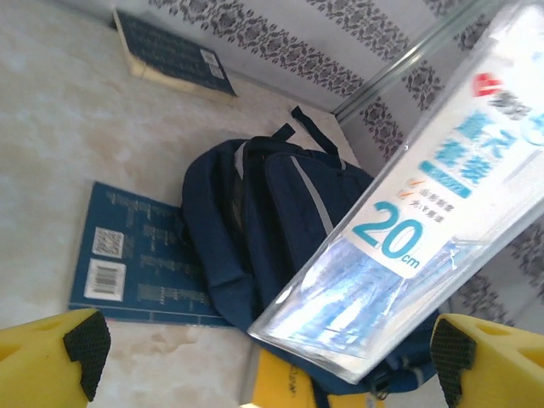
### Would shifting the gripper slightly leftward, as seen by the camera, bring it nearer to the dark blue book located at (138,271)?
yes

### If the dark blue book must end up exactly halfway across the photo, which way does it travel, left or right?
right

